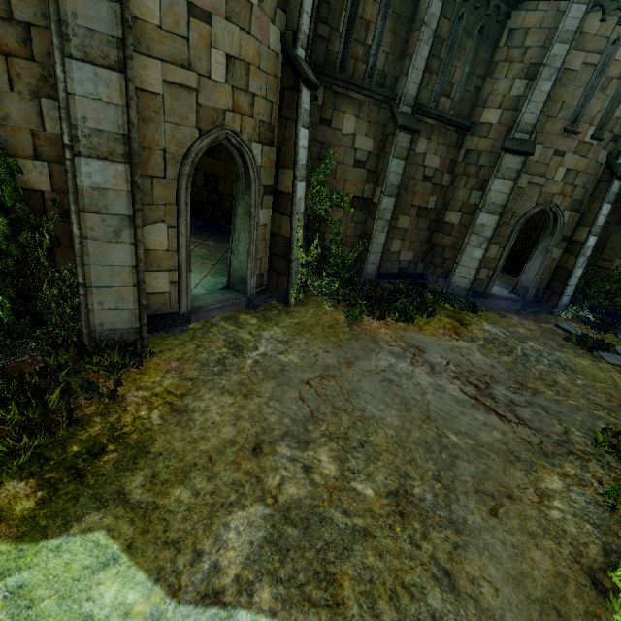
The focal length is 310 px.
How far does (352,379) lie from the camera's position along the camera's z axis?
20.5 ft

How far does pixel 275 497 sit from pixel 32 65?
679 centimetres

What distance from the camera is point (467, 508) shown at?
13.7 ft

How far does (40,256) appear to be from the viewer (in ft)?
17.2

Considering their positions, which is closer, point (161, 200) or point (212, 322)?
point (161, 200)

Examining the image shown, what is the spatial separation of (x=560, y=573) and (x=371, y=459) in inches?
92.8

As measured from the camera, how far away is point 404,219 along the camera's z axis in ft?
38.4

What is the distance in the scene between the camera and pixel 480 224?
11.4 metres

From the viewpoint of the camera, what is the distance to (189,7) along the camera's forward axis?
16.1ft

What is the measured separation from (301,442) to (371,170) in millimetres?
8914

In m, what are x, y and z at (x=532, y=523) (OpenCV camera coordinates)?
(2.90, 2.79, 4.07)

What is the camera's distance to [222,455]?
13.9 feet

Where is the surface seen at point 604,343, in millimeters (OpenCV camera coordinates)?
(10166, 1156, 10719)

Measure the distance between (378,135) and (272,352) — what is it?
7809mm

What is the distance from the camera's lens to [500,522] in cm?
407

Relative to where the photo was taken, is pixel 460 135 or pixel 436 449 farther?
pixel 460 135

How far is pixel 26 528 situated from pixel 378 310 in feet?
26.3

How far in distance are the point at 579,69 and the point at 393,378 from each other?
38.2 ft

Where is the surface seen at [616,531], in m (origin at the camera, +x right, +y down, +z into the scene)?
(3.94, 2.84, 4.00)

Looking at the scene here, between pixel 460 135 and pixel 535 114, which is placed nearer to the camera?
pixel 535 114

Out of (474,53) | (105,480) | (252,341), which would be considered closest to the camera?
(105,480)

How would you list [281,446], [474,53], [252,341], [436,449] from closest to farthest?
1. [281,446]
2. [436,449]
3. [252,341]
4. [474,53]

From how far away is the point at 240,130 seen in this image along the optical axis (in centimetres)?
627
